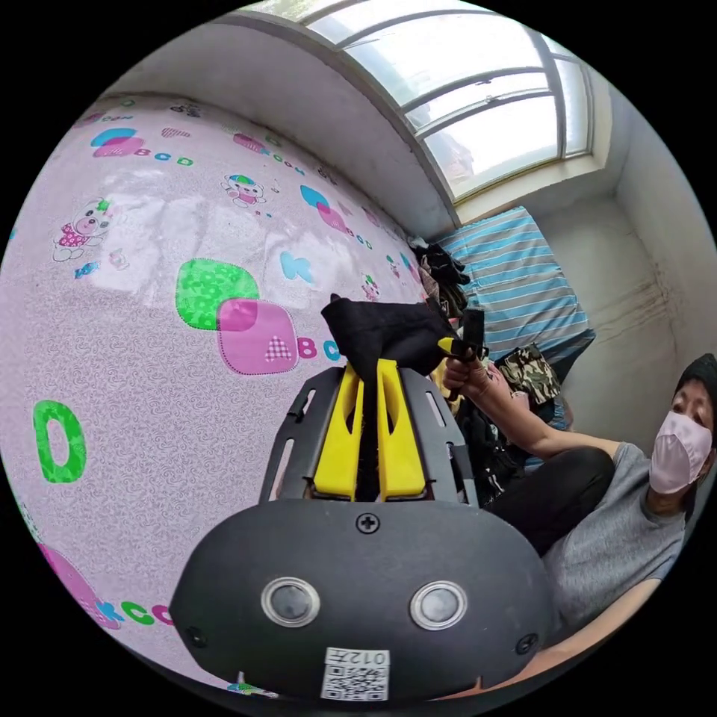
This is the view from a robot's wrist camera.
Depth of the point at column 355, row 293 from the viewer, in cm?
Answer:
~59.1 centimetres
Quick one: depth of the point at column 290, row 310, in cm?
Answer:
~38.1 centimetres
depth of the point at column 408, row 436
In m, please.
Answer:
~0.079 metres
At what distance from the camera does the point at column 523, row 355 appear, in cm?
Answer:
~120.8 centimetres
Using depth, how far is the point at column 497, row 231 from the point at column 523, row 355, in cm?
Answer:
~102.3 centimetres
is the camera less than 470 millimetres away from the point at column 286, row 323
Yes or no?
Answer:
Yes
